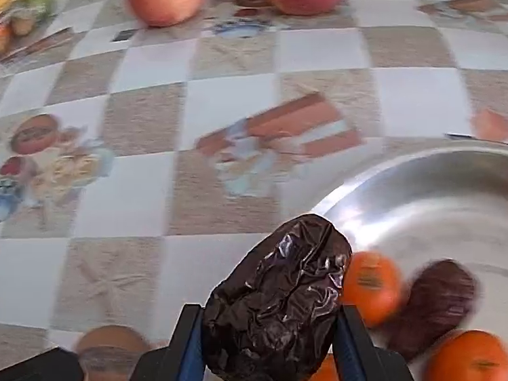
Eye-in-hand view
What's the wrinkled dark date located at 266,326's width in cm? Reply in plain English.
Close to 3.4 cm.

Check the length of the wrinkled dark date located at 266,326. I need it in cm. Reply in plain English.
Looks like 5.2 cm.

